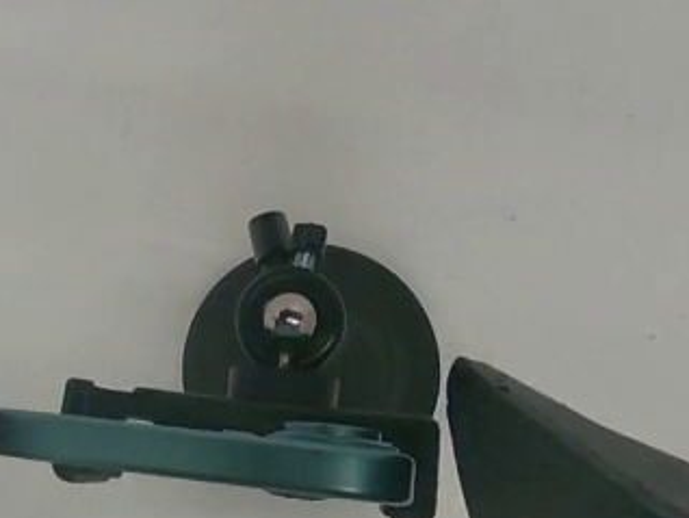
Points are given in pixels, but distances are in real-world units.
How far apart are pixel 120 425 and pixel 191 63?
31.3 centimetres

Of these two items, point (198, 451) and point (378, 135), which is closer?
point (198, 451)

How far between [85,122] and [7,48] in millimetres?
60

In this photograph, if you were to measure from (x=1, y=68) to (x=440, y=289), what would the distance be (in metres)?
0.243

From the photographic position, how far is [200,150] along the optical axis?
1.319 feet

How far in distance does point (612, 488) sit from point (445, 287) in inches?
11.72

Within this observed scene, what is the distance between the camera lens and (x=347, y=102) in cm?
40.9

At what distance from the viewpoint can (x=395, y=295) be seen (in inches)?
15.06

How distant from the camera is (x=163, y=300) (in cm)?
38.5

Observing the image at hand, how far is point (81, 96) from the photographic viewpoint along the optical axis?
407 millimetres

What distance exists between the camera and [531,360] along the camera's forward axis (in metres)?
0.384

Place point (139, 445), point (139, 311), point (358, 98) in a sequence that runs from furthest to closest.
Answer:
point (358, 98) > point (139, 311) > point (139, 445)

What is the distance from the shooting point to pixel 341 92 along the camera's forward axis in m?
0.410

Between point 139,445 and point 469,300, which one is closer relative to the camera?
point 139,445

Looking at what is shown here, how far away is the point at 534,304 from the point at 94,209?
0.678 feet

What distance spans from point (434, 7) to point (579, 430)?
13.36 inches

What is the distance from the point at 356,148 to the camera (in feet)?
1.326

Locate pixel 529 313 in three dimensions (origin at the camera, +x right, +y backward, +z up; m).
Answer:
(0.080, -0.389, -0.024)

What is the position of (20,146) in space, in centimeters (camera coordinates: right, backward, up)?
(-15.9, -40.1, 5.6)

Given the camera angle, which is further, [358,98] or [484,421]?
[358,98]

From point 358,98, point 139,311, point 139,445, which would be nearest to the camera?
point 139,445

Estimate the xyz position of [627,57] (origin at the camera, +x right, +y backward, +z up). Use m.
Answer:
(0.128, -0.417, 0.093)

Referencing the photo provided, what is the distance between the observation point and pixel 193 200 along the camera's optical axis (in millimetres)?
396
